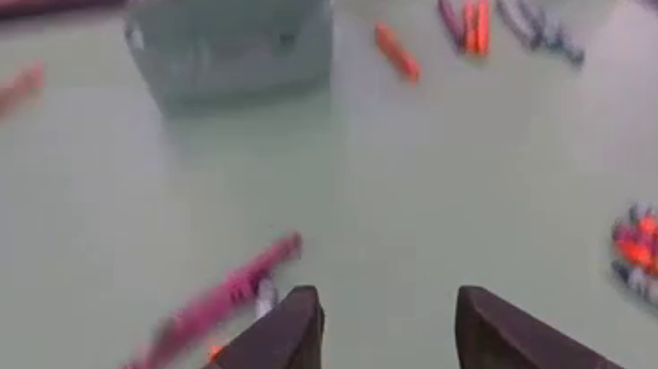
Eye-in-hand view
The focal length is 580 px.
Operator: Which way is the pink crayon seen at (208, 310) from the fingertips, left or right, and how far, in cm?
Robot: 8 cm to the left.
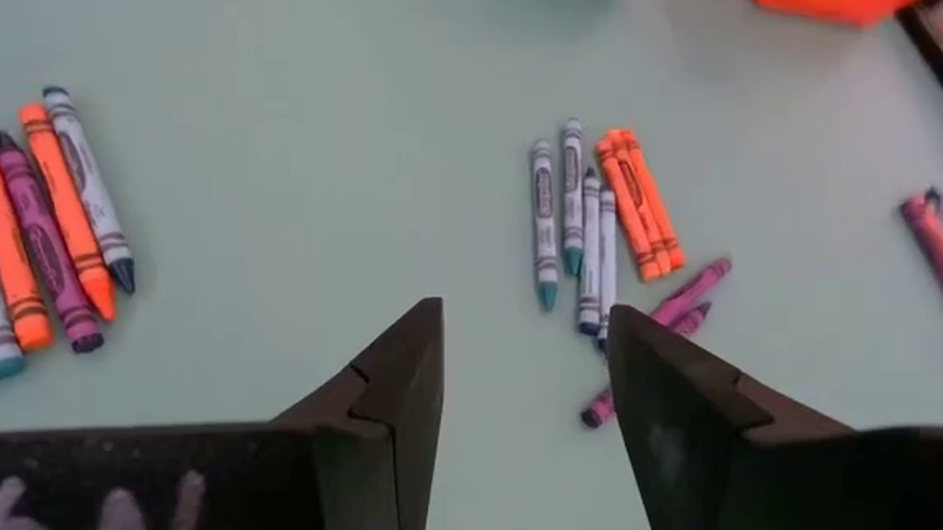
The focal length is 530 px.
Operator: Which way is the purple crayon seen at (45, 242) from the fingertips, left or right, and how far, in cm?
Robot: 16 cm to the left.
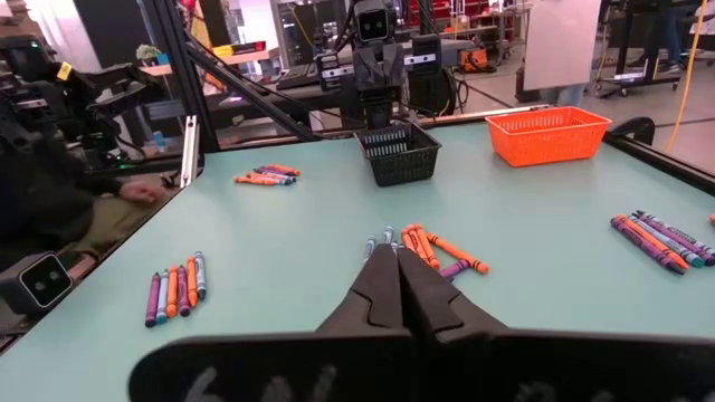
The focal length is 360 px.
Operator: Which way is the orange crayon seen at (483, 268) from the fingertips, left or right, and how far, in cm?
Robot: 10 cm to the right.
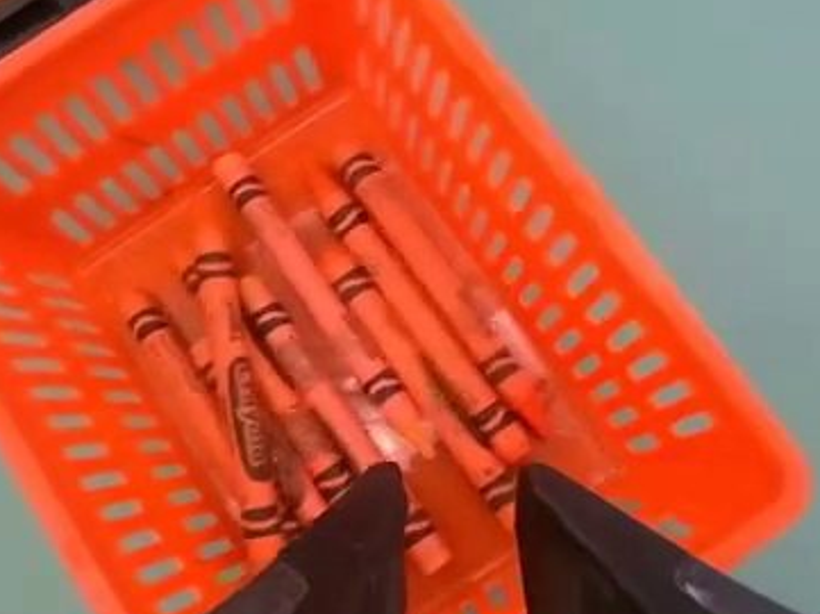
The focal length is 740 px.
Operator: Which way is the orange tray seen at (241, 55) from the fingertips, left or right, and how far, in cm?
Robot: 5 cm to the left.
